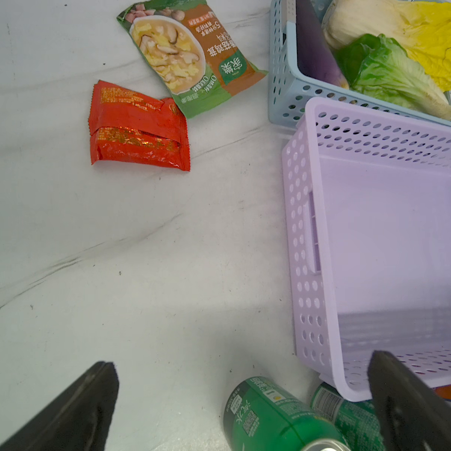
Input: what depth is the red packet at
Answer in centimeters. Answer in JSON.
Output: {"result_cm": 25.1}
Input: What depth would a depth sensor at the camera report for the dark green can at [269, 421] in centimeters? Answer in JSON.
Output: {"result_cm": 17.6}
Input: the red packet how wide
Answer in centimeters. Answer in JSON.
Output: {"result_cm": 6.9}
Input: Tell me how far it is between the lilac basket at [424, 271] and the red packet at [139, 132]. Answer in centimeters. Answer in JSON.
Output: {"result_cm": 40.2}
